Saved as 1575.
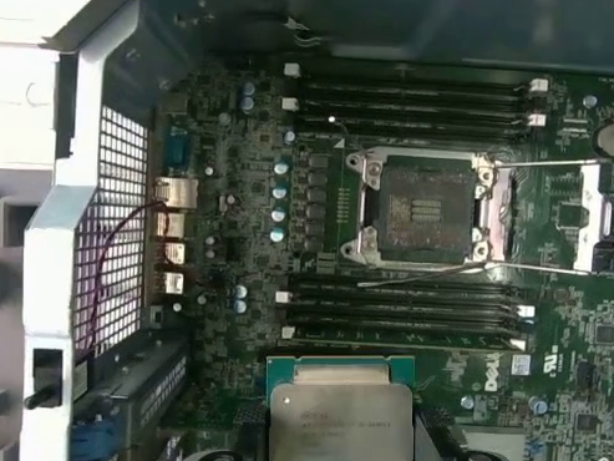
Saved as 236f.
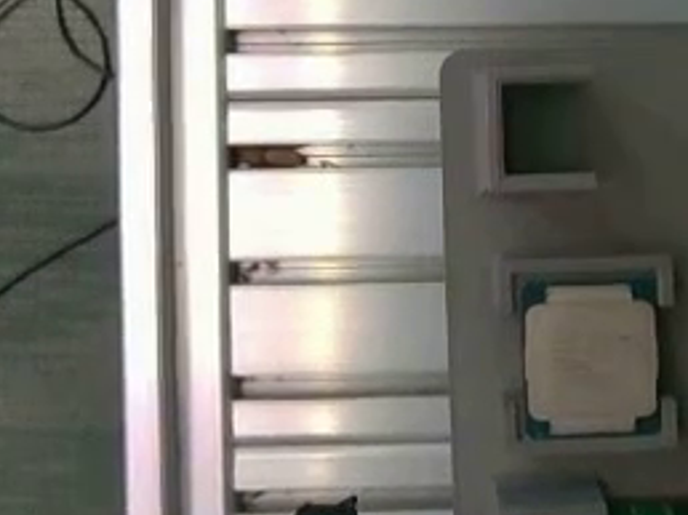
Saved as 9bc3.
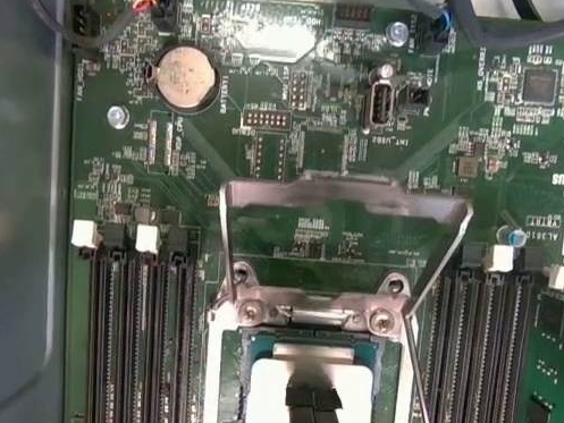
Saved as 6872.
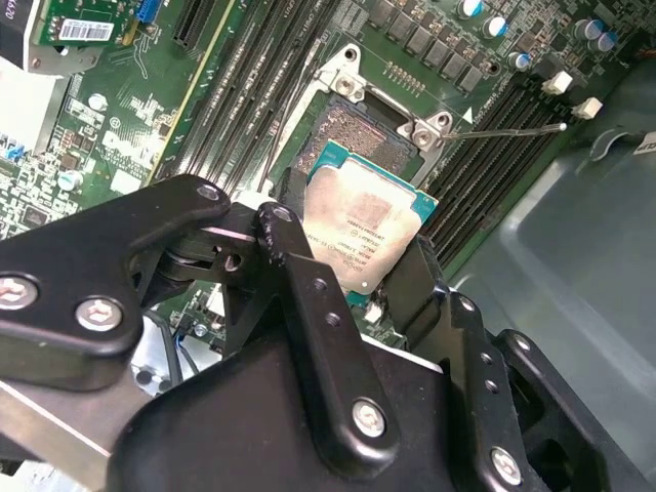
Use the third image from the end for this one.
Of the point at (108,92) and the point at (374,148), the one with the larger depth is the point at (108,92).
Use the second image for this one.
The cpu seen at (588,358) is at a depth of 34.4 centimeters.
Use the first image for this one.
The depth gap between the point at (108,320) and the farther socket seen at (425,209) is 7.8 centimeters.
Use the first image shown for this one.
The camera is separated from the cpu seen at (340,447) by 14.3 centimeters.
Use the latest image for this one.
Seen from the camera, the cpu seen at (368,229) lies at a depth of 14.4 centimeters.
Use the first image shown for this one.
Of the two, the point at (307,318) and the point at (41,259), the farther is the point at (307,318).
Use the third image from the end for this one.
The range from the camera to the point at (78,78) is 122.8 centimeters.
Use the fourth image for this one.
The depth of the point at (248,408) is 6.0 centimeters.
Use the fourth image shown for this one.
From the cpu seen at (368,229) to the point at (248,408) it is 9.3 centimeters.
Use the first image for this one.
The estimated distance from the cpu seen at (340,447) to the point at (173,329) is 18.6 centimeters.
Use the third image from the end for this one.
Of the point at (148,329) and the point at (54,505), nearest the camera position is the point at (148,329).
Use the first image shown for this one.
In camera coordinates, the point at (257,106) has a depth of 31.0 centimeters.
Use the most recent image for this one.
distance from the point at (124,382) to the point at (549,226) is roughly 20.4 centimeters
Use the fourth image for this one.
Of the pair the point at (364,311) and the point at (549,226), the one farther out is the point at (364,311).
